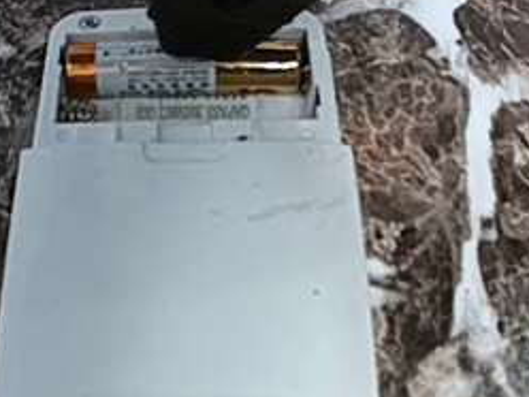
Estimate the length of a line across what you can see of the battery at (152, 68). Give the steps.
True size ~ 4.4 cm
Edge pixels: (64, 70), (308, 67)
Size in the image = sqrt((308 - 64)**2 + (70 - 67)**2) = 244 px
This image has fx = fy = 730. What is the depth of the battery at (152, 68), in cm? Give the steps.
Depth = focal length * true size / size in the image = 730 * 4.4 / 244 = 13.2 cm
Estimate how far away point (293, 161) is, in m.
0.11
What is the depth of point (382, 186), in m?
0.13
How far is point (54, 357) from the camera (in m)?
0.10
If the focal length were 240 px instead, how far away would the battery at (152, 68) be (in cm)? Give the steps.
Depth = focal length * true size / size in the image = 240 * 4.4 / 244 = 4.3 cm
